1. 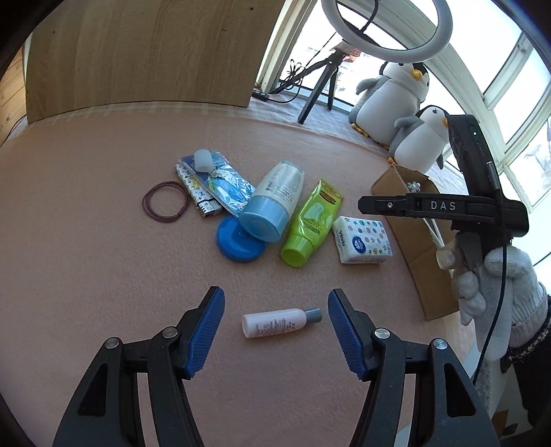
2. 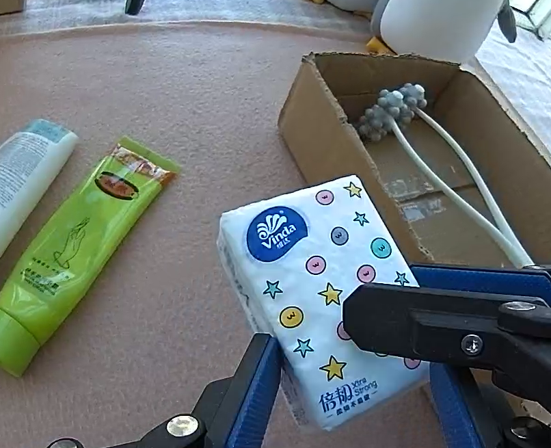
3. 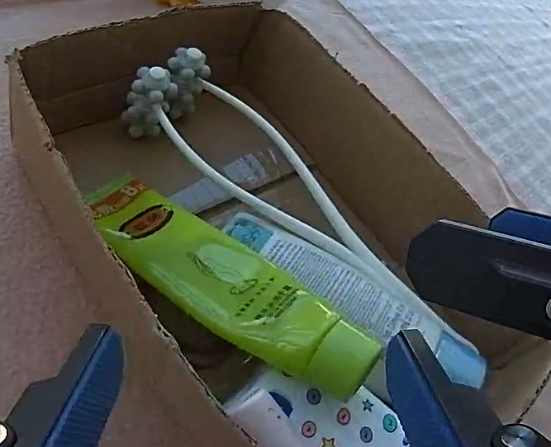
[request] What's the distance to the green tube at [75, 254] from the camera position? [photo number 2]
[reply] I'd estimate 195 mm.
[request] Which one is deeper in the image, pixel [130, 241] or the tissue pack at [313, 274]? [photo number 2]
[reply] Pixel [130, 241] sits farther back.
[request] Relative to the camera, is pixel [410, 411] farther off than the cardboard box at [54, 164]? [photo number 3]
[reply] No.
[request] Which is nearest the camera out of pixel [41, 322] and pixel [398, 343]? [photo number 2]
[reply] The closer one is pixel [398, 343].
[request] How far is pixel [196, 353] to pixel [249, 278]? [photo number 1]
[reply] Straight line: 129 mm.
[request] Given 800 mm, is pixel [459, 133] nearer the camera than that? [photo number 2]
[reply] Yes.
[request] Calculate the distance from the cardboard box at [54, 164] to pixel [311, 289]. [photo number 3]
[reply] Close to 117 mm.
